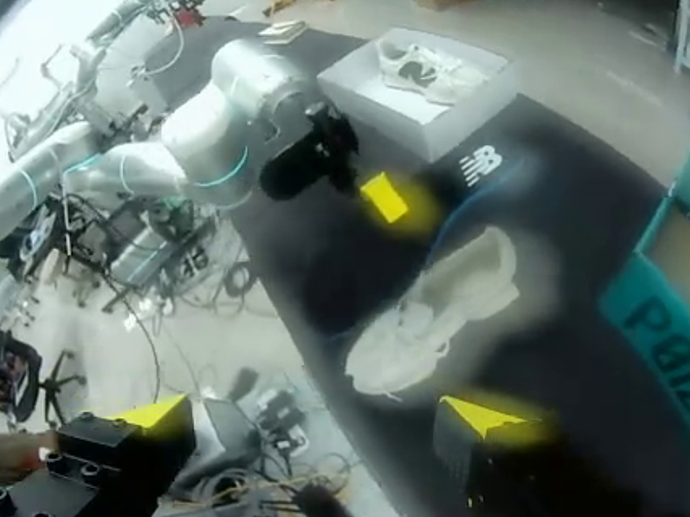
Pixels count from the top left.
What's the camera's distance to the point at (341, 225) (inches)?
Looks like 25.0 inches.
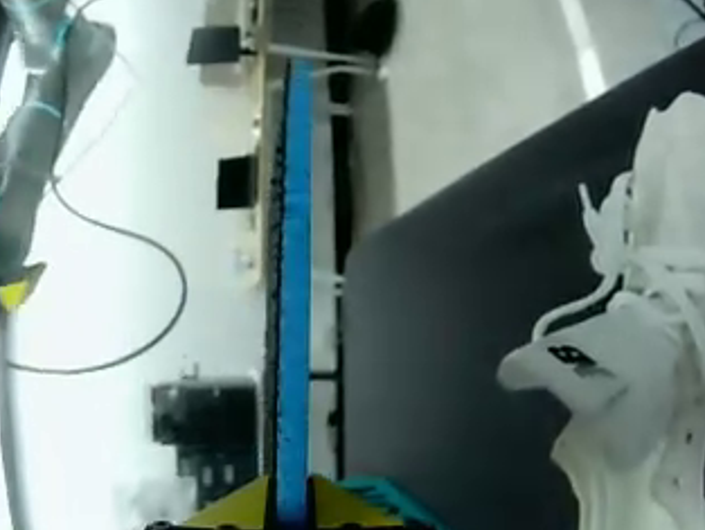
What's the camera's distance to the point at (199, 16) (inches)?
Looks like 128.7 inches.
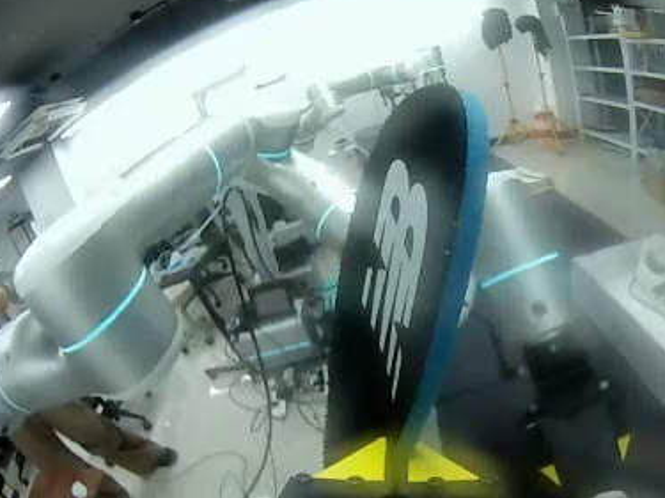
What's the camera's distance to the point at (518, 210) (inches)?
Looks like 14.2 inches.
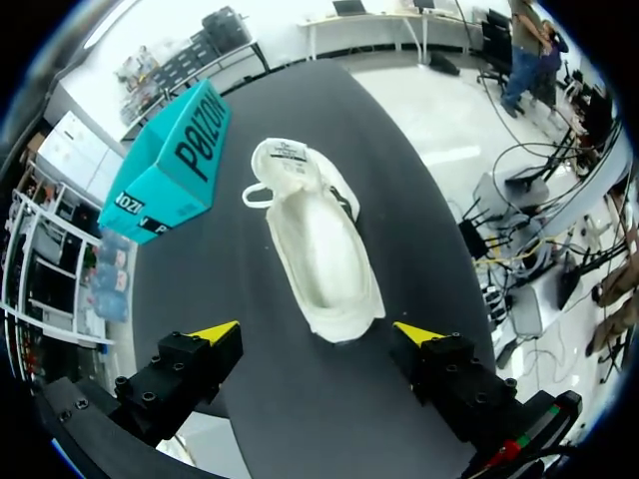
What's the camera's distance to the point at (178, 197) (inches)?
Looks like 12.7 inches.
